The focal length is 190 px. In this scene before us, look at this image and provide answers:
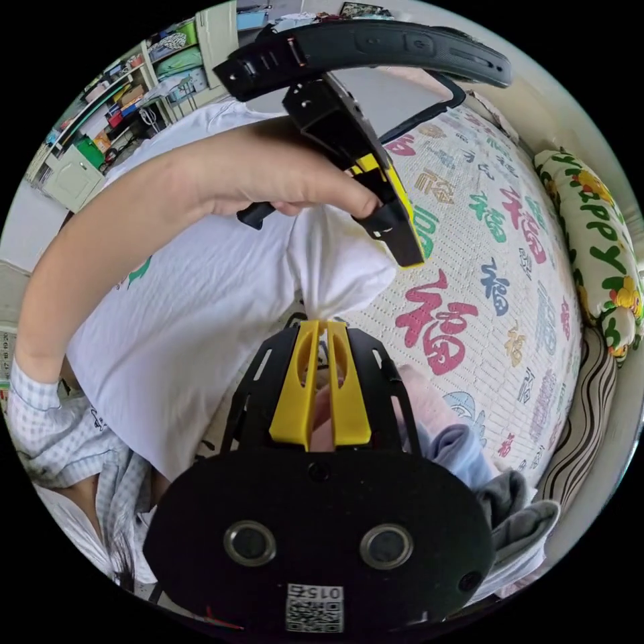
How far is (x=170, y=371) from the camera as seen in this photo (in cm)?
17.0

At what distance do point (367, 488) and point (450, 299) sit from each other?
0.261 meters

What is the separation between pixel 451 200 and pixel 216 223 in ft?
1.231

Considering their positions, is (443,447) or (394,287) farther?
(394,287)

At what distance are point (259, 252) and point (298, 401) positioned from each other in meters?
0.174

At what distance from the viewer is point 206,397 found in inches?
6.98

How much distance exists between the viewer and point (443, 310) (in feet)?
0.732

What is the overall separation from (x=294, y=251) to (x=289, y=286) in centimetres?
3.8

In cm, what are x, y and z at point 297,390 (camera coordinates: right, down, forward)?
(-1.0, 2.6, 7.4)

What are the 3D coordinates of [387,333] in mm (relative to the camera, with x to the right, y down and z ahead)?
(77, 9, 215)

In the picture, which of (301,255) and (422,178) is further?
(422,178)

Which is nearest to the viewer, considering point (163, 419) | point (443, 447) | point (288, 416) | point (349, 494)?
point (349, 494)

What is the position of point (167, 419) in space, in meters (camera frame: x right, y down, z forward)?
(-0.190, 0.115, 0.166)

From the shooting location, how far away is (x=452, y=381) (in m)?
0.217

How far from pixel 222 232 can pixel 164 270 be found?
0.088m

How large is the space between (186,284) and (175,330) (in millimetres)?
54

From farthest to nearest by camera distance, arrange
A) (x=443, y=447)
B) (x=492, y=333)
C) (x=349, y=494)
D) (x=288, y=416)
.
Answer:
(x=492, y=333)
(x=443, y=447)
(x=288, y=416)
(x=349, y=494)

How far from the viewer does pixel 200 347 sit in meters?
0.177

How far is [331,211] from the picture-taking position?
19.5 cm

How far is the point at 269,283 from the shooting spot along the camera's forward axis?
19.7cm

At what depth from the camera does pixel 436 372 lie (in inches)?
8.48

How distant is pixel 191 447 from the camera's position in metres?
0.174

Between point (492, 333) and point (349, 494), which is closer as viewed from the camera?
point (349, 494)
